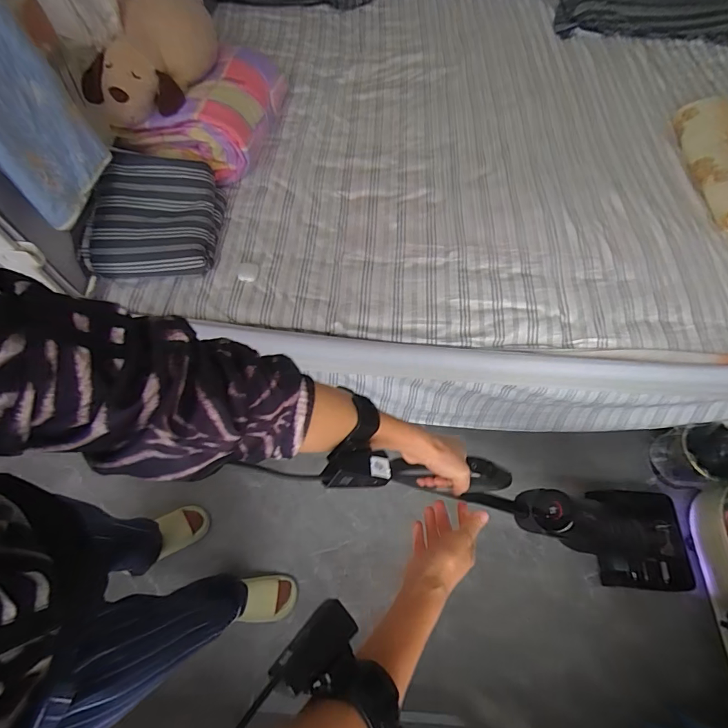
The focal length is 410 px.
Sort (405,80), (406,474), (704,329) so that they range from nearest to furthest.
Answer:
1. (406,474)
2. (704,329)
3. (405,80)

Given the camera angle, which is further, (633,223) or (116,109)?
(633,223)

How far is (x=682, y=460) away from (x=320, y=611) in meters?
1.268

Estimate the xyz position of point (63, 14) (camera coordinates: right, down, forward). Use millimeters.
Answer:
(-579, -673, 794)

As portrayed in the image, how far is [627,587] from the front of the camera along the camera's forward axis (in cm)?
115.4

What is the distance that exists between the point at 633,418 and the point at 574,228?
0.555 meters

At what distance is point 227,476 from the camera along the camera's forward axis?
4.378ft

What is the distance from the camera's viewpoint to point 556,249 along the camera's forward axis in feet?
3.400

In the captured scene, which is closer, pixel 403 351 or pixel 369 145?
pixel 403 351

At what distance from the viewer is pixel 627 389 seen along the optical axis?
0.951 meters

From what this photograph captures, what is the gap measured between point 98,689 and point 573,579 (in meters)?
1.165

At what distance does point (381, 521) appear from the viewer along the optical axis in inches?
48.98

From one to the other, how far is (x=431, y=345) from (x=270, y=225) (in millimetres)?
517

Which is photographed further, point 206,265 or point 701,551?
point 701,551

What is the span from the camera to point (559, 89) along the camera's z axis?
1.317 meters

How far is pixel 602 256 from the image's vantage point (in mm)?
1029

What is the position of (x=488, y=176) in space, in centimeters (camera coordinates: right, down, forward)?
(35.1, -53.0, 116.5)

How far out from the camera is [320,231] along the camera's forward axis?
41.52 inches

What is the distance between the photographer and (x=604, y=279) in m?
1.001

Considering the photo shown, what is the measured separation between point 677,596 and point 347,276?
49.23 inches

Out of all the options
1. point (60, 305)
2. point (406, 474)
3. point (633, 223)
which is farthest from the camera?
point (633, 223)

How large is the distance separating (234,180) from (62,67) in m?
0.395

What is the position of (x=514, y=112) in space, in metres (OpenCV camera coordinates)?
(0.469, -0.783, 1.287)
